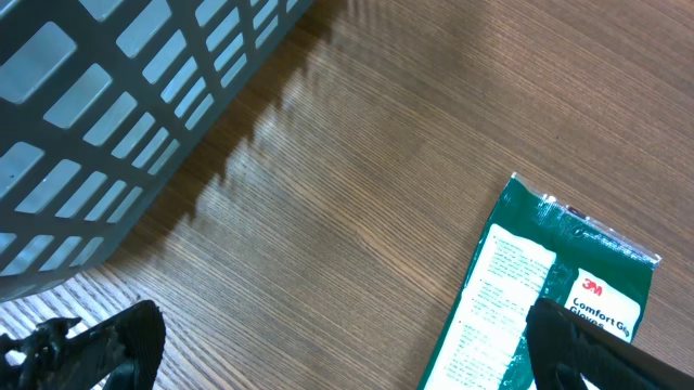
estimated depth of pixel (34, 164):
14.0 centimeters
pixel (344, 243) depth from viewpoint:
26.9 centimeters
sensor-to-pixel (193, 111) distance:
22.8 centimeters
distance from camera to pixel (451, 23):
31.8 centimeters
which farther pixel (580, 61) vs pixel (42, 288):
pixel (580, 61)
